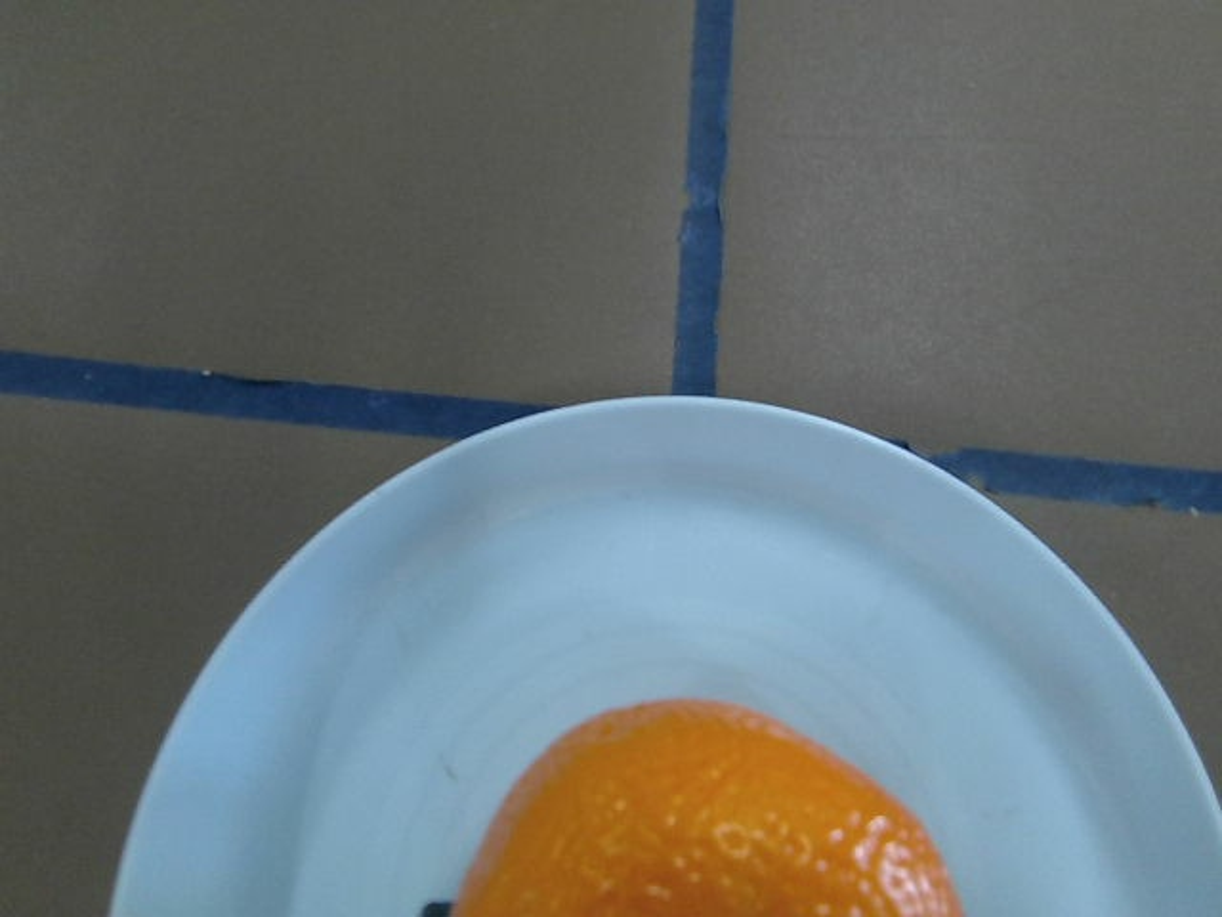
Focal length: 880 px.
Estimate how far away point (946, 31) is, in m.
0.227
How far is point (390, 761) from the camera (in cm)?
17.8
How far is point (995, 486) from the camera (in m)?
0.196
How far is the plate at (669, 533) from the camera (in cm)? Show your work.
Physical span ≈ 18.0 cm
Opposite edges: (212, 657), (1140, 657)
Span in pixels = 1140 - 212 = 928 px
Distance = focal length * physical span / span in pixels = 880 * 18.0 / 928 = 17.1 cm
